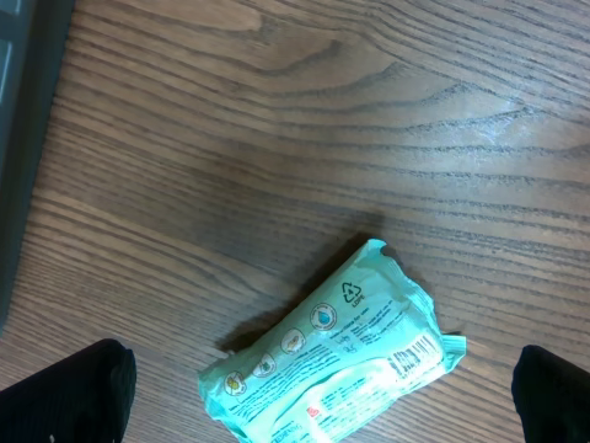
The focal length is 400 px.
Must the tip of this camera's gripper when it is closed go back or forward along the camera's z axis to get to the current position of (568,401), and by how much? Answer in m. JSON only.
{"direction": "back", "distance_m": 0.022}

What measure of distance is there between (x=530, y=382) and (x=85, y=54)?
0.777 ft

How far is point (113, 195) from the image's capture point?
22.4 centimetres

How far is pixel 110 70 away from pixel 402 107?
0.150 meters

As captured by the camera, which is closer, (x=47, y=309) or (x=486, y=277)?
(x=486, y=277)

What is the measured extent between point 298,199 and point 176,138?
2.79 inches

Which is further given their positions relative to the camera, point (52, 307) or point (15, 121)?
point (52, 307)

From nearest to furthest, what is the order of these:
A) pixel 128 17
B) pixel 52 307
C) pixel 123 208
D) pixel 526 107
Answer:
pixel 526 107 < pixel 128 17 < pixel 123 208 < pixel 52 307

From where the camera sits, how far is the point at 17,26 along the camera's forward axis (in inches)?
6.64

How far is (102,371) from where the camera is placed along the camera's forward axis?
0.088 m

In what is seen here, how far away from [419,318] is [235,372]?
95mm

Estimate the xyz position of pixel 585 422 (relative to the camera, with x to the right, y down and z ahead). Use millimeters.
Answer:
(53, 36, 68)

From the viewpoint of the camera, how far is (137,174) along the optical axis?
21.9 cm

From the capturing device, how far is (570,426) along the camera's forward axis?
0.073 meters

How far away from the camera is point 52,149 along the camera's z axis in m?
0.224

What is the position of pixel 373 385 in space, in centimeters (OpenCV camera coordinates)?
(3.9, 8.2, 19.8)

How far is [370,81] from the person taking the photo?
19.0 cm

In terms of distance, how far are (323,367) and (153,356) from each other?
10.8cm

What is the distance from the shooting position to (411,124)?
0.627 ft

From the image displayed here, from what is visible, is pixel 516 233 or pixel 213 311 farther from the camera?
pixel 213 311

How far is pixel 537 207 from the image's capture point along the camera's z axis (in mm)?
189

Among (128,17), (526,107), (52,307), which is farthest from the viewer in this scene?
(52,307)

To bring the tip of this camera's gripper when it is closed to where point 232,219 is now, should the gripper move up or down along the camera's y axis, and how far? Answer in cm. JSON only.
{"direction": "up", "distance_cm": 3.5}

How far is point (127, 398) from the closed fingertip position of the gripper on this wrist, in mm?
49

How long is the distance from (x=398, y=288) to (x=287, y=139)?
9.3 cm

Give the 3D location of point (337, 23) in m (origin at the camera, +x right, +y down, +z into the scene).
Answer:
(0.020, -0.093, 0.188)

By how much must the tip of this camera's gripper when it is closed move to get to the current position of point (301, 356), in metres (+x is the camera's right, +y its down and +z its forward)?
(-0.002, 0.031, 0.097)
